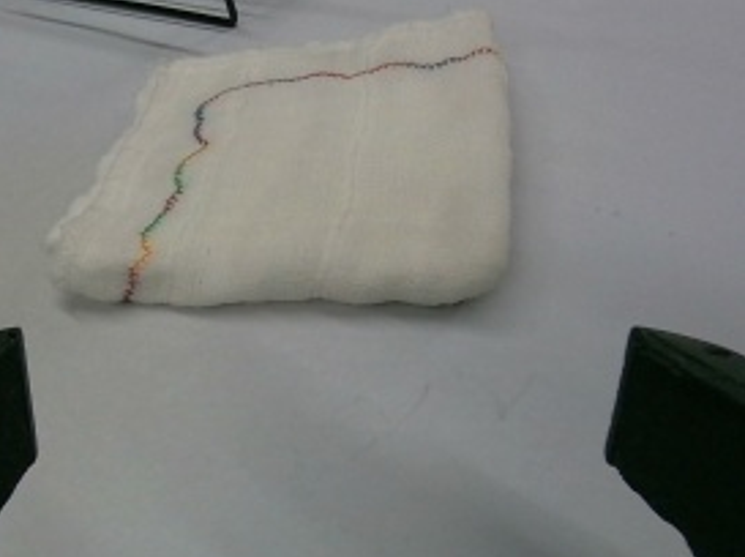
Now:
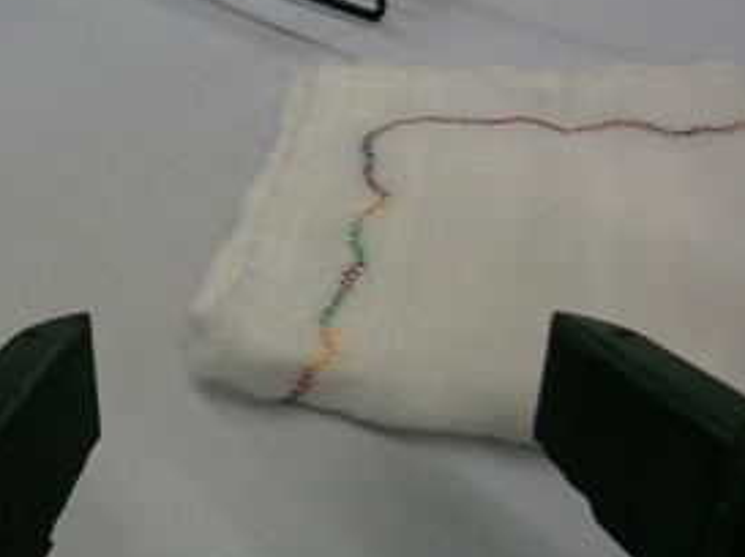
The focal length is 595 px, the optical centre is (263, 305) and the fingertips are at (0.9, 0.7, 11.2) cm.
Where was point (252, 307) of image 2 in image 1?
[89, 230]
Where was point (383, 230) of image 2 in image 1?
[199, 167]
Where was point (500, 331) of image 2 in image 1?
[272, 221]
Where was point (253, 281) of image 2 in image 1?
[95, 214]
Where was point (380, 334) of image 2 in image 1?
[184, 236]
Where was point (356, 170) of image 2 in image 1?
[187, 130]
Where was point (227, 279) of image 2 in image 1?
[77, 217]
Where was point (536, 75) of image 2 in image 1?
[335, 41]
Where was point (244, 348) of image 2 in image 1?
[81, 259]
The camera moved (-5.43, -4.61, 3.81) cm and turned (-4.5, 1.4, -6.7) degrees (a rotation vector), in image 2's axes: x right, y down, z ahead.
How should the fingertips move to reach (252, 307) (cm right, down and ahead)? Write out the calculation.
Same point in image 1: (89, 230)
Lens distortion: small
Without the rotation = (89, 230) rotated by (4.5, -1.4, 6.7) degrees = (83, 160)
Shift in x = 83 - 252 = -169 px
Pixels from centre = 83 - 263 = -180 px
Depth = (focal length × move right - pixels from centre × move ahead) / shift = (595 × (-5.43) - (-180) × 3.81) / (-169) = (-3230.85 - (-685.8)) / (-169) = -2545.05 / (-169) = 15.1 cm
Right of the camera = (x - centre x) × depth / focal length = (252 - 263) × 15.1 / 595 = -0.3 cm
Down from the camera = (y - centre y) × depth / focal length = (307 - 305) × 15.1 / 595 = 0.1 cm
Offset = (right, down, depth) - fingertips = (-0.3, 0.1, 15.1) - (0.9, 0.7, 11.2) = (-1.2, -0.6, 3.9) cm
If I closed now, would that point be between the fingertips? no
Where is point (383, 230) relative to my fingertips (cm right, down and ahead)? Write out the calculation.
Same point in image 1: (199, 167)
Lens distortion: small
Without the rotation = (199, 167) rotated by (4.5, -1.4, 6.7) degrees = (202, 109)
Shift in x = 202 - 383 = -181 px
Pixels from centre = 202 - 263 = -61 px
Depth = (focal length × move right - pixels from centre × move ahead) / shift = (595 × (-5.43) - (-61) × 3.81) / (-181) = (-3230.85 - (-232.41)) / (-181) = -2998.44 / (-181) = 16.6 cm
Right of the camera = (x - centre x) × depth / focal length = (383 - 263) × 16.6 / 595 = 3.3 cm
Down from the camera = (y - centre y) × depth / focal length = (230 - 305) × 16.6 / 595 = -2.1 cm
Offset = (right, down, depth) - fingertips = (3.3, -2.1, 16.6) - (0.9, 0.7, 11.2) = (2.4, -2.8, 5.4) cm
If I closed now, would that point be between the fingertips? no
